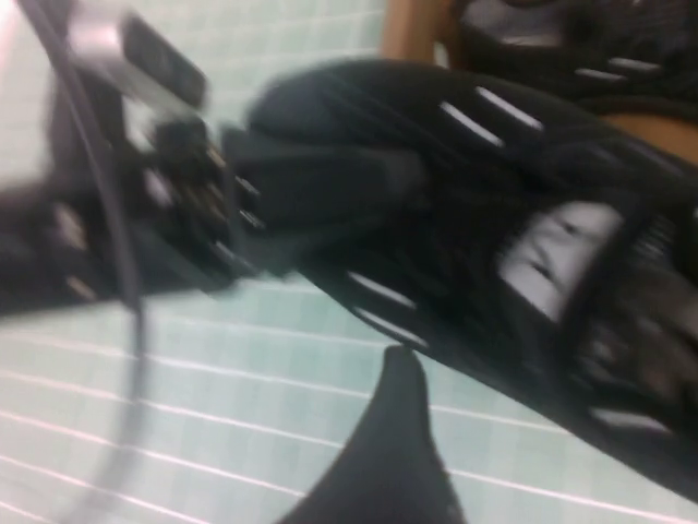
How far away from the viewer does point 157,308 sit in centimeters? 66.4 cm.
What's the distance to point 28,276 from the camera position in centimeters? 25.4 cm.
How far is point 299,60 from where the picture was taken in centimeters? 69.0 cm.
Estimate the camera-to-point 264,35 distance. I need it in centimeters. 73.0 cm.
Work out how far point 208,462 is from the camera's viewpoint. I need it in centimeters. 56.7 cm.
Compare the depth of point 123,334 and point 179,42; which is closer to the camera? Point 123,334.
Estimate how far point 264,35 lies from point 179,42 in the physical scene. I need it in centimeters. 13.1 cm.
